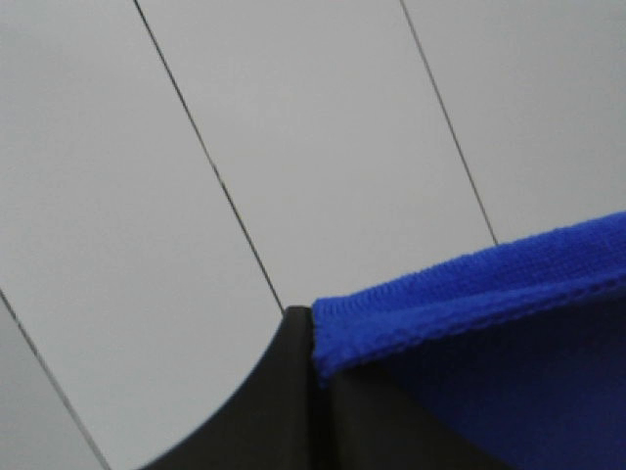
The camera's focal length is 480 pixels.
Would you say the spot at pixel column 479, row 47 is behind the spot at pixel column 329, row 336, depth-wise, from the camera's view?

Yep.

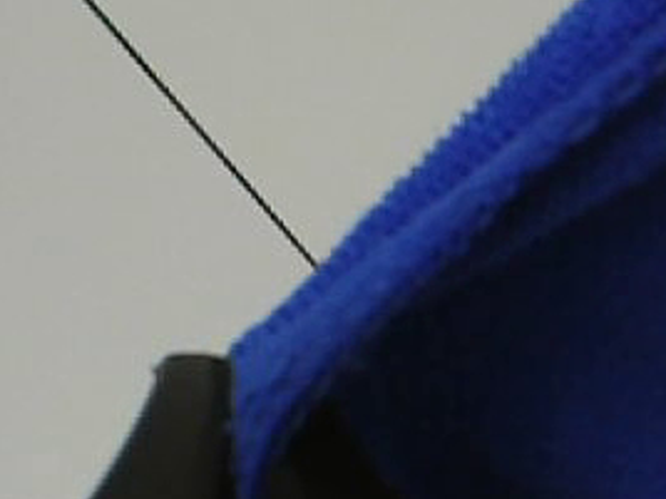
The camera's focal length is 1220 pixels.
Would you say the spot at pixel column 207, row 430 is behind the spot at pixel column 244, row 170, depth-wise, from the camera's view?

Nope.

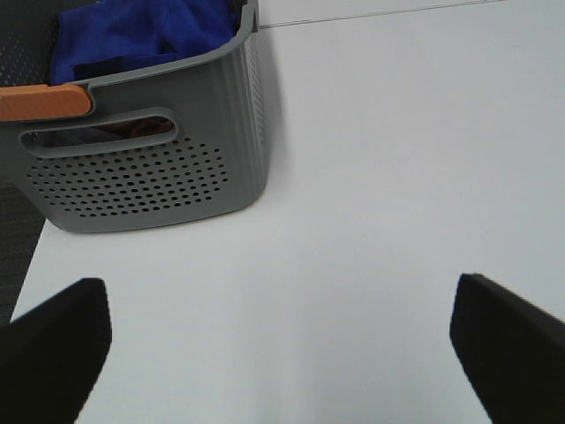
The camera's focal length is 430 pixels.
Would you say the towel at column 132, row 35 is behind the spot at pixel column 516, row 299, depth-wise, from the camera's view?

Yep.

